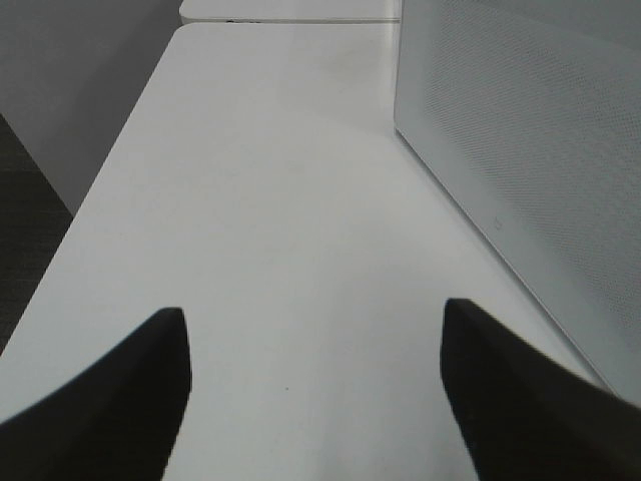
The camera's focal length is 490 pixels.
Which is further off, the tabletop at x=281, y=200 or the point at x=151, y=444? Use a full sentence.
Of the tabletop at x=281, y=200 and the point at x=151, y=444, the more remote from the camera is the tabletop at x=281, y=200.
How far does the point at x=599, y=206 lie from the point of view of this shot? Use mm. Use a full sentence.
In camera coordinates, the point at x=599, y=206 has a depth of 269 mm.
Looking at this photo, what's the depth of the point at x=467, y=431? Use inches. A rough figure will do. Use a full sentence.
The point at x=467, y=431 is at a depth of 4 in.
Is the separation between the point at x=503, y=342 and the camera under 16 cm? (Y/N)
Y
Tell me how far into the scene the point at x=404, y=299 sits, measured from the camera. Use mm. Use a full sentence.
Relative to the camera, the point at x=404, y=299 sits at a depth of 391 mm.
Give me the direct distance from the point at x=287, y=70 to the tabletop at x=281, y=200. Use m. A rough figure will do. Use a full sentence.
The distance of the point at x=287, y=70 from the tabletop at x=281, y=200 is about 0.21 m.
